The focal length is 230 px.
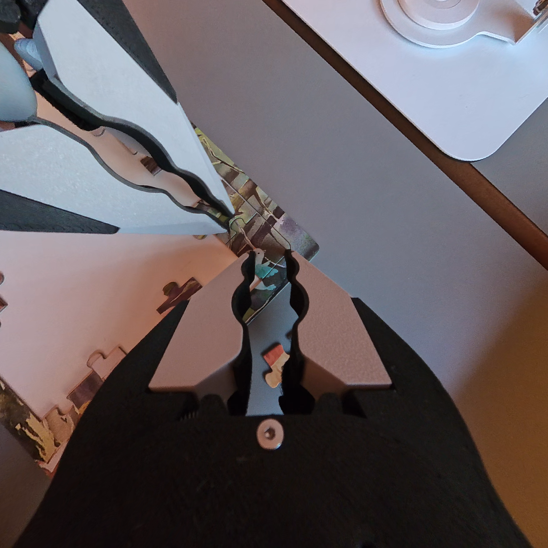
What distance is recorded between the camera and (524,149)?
0.171 m

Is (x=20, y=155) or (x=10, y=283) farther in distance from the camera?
(x=10, y=283)

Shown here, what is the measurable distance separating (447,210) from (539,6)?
15.1cm

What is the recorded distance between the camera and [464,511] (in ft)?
0.132

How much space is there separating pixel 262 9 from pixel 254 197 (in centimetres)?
14.8

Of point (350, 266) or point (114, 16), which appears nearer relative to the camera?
point (114, 16)

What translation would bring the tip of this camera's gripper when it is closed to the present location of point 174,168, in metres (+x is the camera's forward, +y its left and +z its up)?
(-0.046, 0.045, 0.036)

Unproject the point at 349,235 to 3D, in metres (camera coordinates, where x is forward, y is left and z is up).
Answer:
(0.160, -0.053, 0.027)

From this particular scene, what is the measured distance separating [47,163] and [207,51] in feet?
0.520

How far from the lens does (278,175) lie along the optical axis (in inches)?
6.39

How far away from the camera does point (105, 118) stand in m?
0.084

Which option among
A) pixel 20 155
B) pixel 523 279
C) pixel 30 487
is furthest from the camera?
pixel 523 279

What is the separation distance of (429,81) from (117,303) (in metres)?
0.271

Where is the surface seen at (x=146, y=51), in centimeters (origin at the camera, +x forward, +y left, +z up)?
(8.7, 4.8, 8.4)

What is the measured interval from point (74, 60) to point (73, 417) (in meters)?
0.180

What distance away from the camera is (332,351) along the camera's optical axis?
7.3cm

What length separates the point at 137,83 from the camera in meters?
0.087

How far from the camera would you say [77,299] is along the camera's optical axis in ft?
0.485

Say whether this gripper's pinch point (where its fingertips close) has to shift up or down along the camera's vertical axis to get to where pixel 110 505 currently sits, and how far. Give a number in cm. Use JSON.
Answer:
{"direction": "down", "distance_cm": 5.4}

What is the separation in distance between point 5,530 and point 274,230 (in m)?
0.239

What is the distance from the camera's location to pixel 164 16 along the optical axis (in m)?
0.170

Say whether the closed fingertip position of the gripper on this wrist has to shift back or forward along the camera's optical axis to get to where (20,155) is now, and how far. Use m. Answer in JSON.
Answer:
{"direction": "back", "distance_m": 0.081}

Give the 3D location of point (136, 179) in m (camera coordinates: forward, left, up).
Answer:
(0.157, 0.094, 0.064)

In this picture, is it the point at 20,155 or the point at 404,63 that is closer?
the point at 20,155

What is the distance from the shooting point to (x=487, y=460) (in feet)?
0.487

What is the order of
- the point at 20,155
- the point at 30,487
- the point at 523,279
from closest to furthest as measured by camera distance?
the point at 20,155
the point at 30,487
the point at 523,279

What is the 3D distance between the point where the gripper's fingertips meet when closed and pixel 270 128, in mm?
93
